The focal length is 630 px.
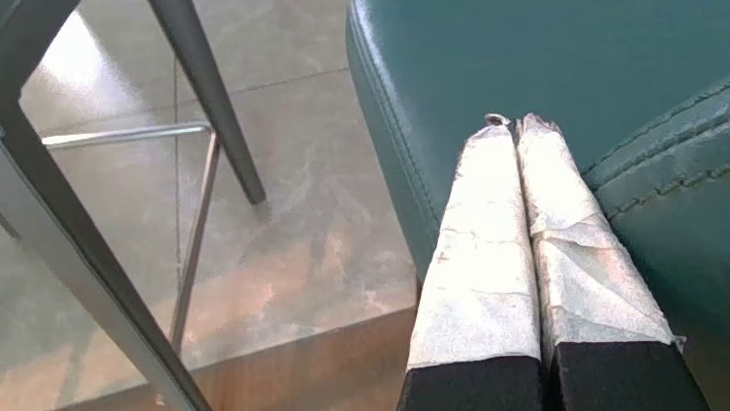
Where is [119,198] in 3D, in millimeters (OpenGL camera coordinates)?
(-414, 15, -1161)

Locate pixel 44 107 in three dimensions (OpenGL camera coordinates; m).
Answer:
(-0.627, 0.198, -1.351)

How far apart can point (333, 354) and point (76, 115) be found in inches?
30.17

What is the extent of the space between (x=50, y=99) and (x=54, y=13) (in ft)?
3.020

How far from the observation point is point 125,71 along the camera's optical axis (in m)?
1.403

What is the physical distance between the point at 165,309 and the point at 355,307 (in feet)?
0.930

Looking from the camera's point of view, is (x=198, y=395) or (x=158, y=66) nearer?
(x=198, y=395)

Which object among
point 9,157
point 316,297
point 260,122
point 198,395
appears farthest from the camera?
point 260,122

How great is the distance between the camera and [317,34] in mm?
1420

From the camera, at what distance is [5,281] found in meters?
1.068

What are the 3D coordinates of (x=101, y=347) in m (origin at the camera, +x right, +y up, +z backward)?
(-0.367, -0.201, -0.969)

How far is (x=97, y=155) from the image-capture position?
1238 millimetres

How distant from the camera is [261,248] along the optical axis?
3.439 ft

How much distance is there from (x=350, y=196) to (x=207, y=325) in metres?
0.305

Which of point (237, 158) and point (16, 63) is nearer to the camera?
point (16, 63)

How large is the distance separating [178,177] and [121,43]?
48.1 cm

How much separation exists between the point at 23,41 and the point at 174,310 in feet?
1.608

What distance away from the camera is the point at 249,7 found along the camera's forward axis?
152.6cm

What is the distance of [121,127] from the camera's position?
4.216ft

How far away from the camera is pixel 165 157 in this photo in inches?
47.79

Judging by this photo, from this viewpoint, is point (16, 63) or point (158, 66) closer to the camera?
point (16, 63)

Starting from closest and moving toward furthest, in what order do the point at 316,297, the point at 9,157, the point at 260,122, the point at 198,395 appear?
the point at 9,157 < the point at 198,395 < the point at 316,297 < the point at 260,122

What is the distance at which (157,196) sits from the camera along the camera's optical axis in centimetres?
115.0
